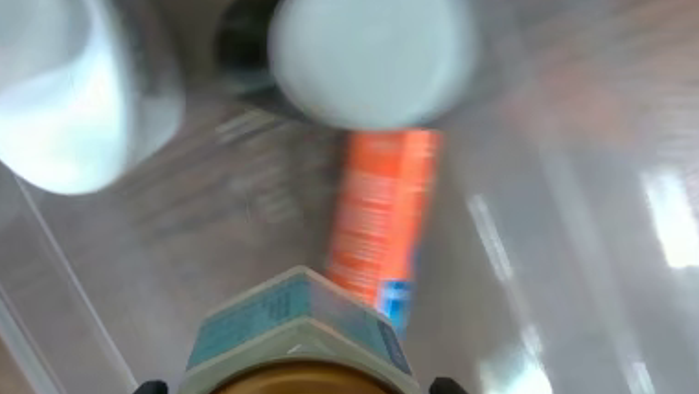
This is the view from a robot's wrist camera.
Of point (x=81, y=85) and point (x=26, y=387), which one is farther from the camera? Point (x=26, y=387).
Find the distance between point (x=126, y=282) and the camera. 20.9 centimetres.
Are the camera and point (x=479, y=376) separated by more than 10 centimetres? Yep.
